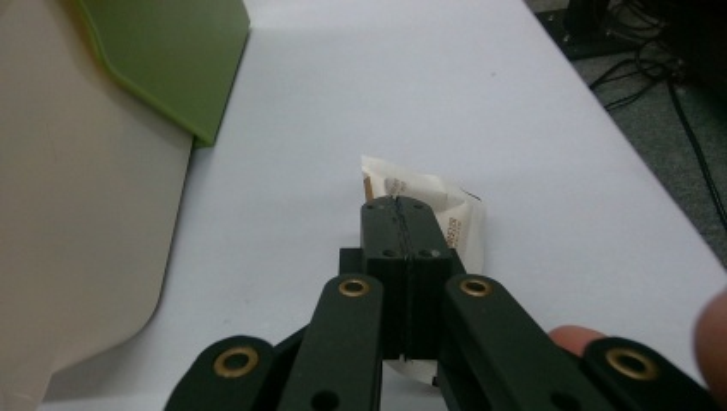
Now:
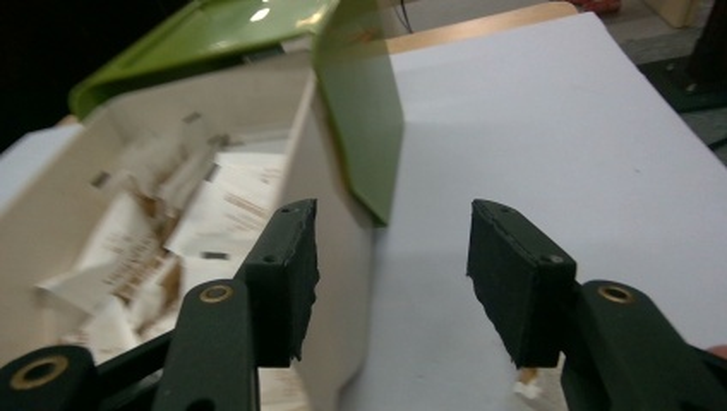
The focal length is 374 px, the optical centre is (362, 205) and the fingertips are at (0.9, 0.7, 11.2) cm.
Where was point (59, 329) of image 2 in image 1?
out of view
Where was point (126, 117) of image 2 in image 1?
out of view
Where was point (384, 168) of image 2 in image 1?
[201, 72]
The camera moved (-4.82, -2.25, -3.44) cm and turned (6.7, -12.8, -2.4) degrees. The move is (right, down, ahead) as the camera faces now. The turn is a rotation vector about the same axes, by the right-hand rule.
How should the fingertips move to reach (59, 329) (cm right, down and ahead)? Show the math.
Same point in image 1: out of view, so can't triangulate
Estimated depth ≈ 16.3 cm
Right of the camera ≈ -13.4 cm
Down from the camera ≈ 5.5 cm
From the fingertips = (right, down, depth) - fingertips = (-13.4, 5.5, 16.3) - (0.9, 0.7, 11.2) = (-14.3, 4.8, 5.1) cm
Between the fingers? no
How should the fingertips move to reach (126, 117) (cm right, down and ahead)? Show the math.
Same point in image 1: out of view, so can't triangulate
Estimated depth ≈ 20.7 cm
Right of the camera = (x - centre x) · depth / focal length = (126 - 362) · 20.7 / 374 = -13.1 cm
Down from the camera = (y - centre y) · depth / focal length = (117 - 205) · 20.7 / 374 = -4.9 cm
From the fingertips = (right, down, depth) - fingertips = (-13.1, -4.9, 20.7) - (0.9, 0.7, 11.2) = (-14.0, -5.6, 9.5) cm
Between the fingers? no
